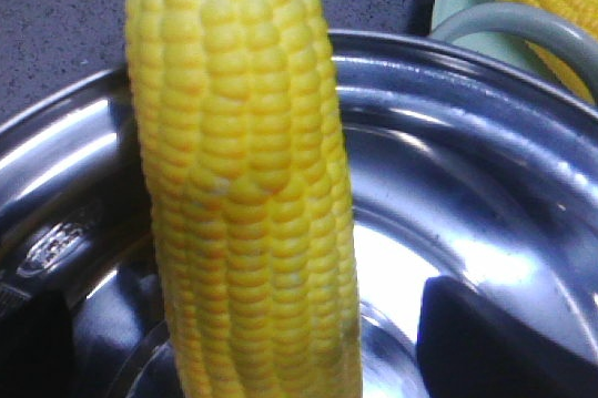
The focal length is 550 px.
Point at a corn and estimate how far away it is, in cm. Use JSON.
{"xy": [234, 79], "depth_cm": 9.8}
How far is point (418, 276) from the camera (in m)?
0.187
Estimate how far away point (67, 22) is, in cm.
27.9
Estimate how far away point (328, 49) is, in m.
0.108
